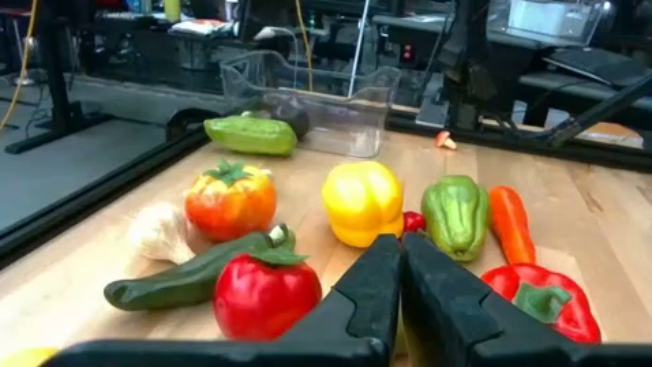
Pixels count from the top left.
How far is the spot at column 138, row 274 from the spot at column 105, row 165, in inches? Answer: Approx. 96.0 inches
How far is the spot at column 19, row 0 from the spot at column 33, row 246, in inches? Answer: Approx. 86.1 inches
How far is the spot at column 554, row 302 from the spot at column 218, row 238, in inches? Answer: Approx. 11.1 inches
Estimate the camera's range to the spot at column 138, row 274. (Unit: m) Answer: Approx. 0.377 meters
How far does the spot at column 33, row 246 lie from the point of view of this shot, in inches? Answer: Approx. 15.7 inches
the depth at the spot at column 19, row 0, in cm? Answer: Approx. 206.1 centimeters
